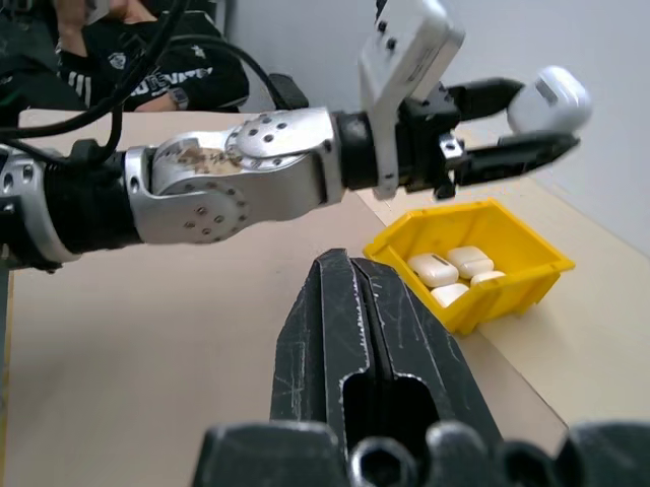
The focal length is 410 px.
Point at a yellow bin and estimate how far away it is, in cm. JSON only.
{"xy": [518, 242], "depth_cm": 44.1}
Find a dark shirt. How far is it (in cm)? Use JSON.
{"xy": [152, 62], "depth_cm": 19.6}
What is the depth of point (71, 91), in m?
0.923
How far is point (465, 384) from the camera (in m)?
0.061
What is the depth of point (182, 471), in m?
0.252
